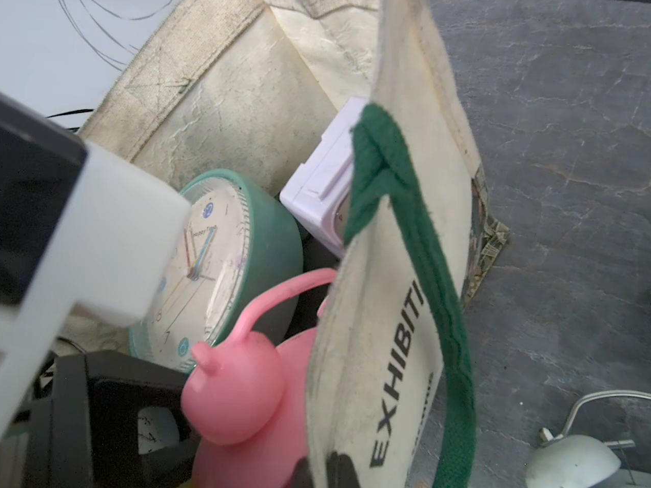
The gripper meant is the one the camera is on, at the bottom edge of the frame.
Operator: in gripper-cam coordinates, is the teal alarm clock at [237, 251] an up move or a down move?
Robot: Up
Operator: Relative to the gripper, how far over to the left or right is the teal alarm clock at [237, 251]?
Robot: 47 mm left
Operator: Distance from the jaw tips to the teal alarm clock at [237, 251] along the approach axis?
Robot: 108 mm
